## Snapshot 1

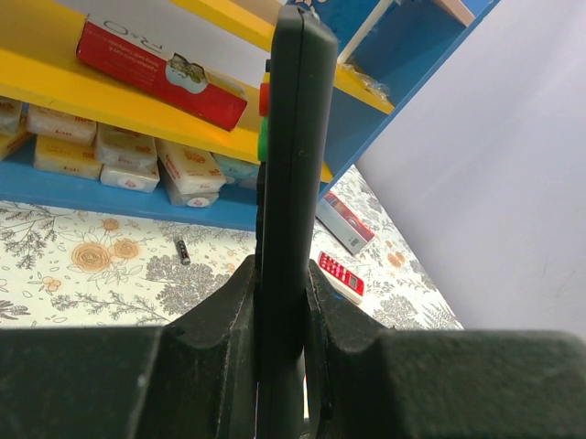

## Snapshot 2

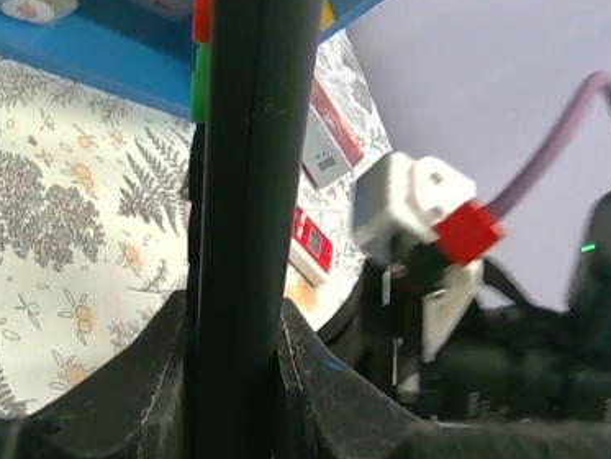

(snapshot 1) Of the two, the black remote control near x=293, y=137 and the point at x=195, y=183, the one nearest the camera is the black remote control near x=293, y=137.
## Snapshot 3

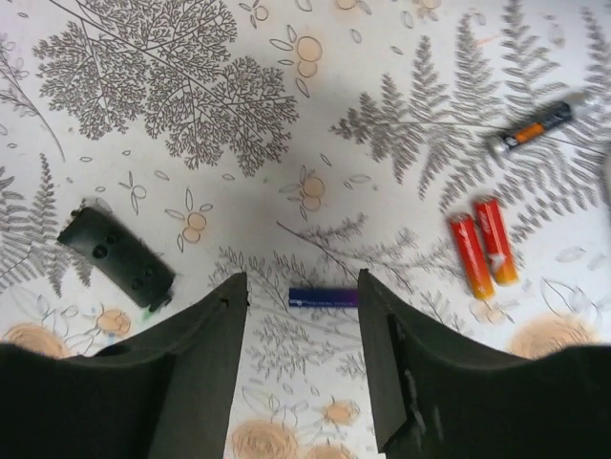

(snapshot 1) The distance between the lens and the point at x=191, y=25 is 29.1 inches.
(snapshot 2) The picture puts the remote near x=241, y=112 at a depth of 3.0 inches.
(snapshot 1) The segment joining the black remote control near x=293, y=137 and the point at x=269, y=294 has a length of 1.8 inches.
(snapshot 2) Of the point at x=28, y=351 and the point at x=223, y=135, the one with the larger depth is the point at x=28, y=351.
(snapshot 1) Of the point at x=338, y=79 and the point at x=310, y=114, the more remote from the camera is the point at x=338, y=79.
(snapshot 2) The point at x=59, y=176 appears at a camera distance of 14.8 inches.
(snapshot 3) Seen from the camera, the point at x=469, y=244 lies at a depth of 6.8 inches.
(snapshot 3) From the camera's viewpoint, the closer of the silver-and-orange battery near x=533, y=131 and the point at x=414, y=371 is the point at x=414, y=371.
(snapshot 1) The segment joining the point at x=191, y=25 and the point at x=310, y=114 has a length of 31.5 inches.
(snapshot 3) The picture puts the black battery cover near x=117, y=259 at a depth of 7.6 inches.
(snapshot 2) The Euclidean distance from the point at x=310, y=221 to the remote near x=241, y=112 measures 19.5 inches.
